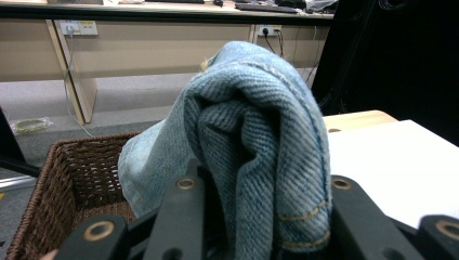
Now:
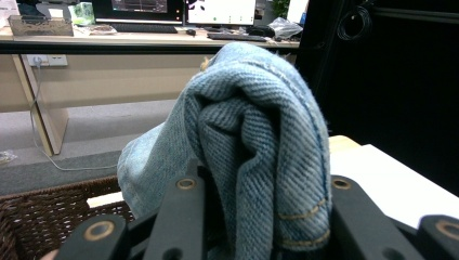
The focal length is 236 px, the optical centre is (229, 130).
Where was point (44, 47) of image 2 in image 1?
[78, 13]
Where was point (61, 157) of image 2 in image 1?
[92, 126]
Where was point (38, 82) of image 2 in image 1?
[71, 52]
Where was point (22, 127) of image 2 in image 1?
[56, 95]
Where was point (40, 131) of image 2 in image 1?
[73, 100]
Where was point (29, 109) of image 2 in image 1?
[63, 78]
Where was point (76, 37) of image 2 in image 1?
[105, 5]
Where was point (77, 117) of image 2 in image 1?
[105, 89]
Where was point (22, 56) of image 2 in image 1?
[55, 25]
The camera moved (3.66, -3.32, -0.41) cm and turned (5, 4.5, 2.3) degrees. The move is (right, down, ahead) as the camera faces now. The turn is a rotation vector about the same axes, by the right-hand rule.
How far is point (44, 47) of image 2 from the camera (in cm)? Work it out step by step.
Same point in image 1: (78, 13)
Lens distortion: small
Without the rotation = (78, 13) rotated by (-5, -4.5, -2.3) degrees = (53, 39)
Parallax in x = 53 − 44 = 9 px, too small to triangulate
Estimated depth ≈ 92.9 cm
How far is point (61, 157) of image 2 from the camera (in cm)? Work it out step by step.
Same point in image 1: (92, 126)
Lens distortion: small
Without the rotation = (92, 126) rotated by (-5, -4.5, -2.3) degrees = (66, 153)
Parallax in x = 66 − 61 = 5 px, too small to triangulate
Estimated depth ≈ 158.6 cm
